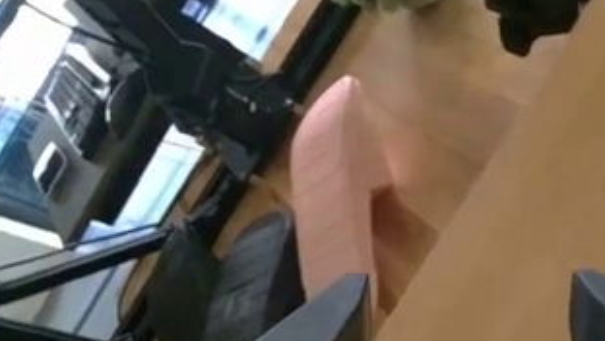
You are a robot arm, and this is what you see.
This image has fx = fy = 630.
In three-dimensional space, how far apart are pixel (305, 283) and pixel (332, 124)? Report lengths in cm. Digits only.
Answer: 15.8
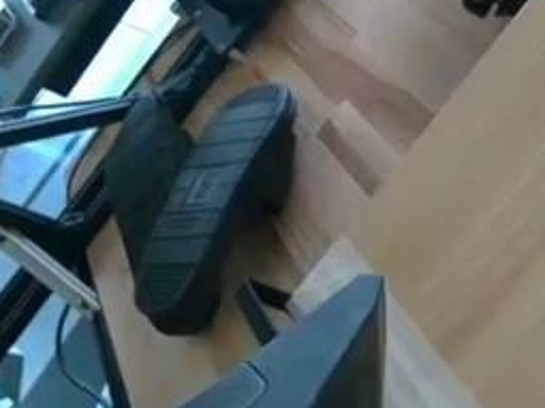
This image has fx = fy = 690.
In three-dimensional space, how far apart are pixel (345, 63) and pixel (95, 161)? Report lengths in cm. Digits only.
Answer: 41.6
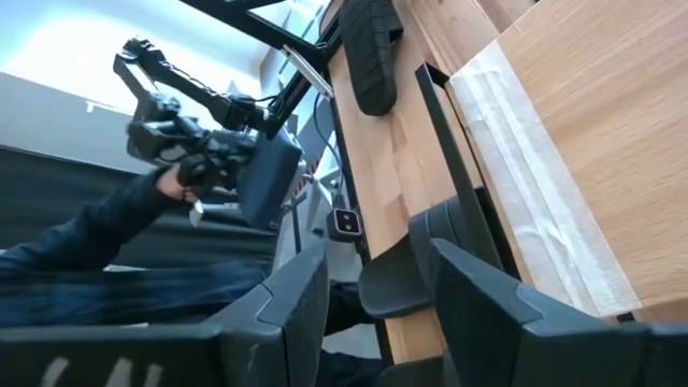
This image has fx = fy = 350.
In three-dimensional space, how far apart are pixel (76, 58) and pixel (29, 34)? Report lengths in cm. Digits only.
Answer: 26.5
